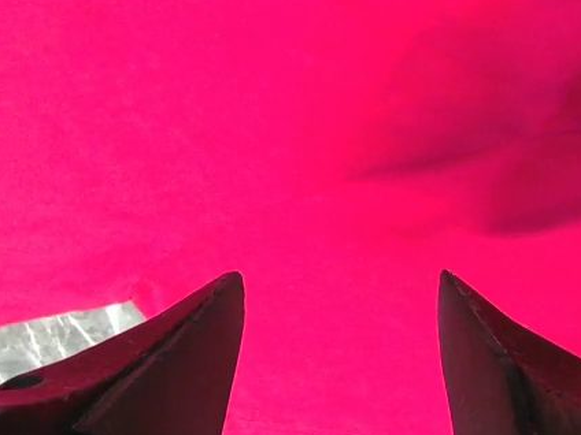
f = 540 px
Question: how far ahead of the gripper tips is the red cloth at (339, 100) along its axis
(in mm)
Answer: 51

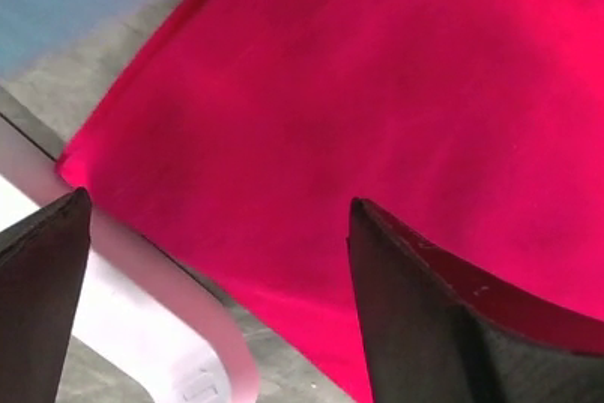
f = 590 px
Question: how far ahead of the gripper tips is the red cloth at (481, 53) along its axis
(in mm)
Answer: 21

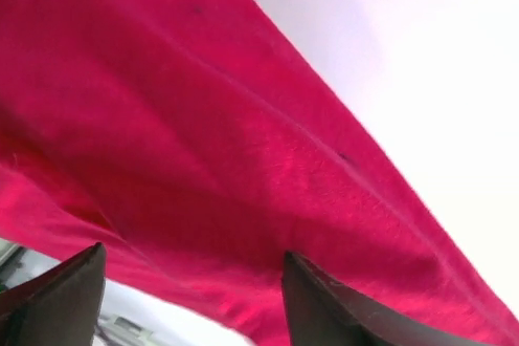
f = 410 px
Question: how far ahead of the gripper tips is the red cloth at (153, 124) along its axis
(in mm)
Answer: 38

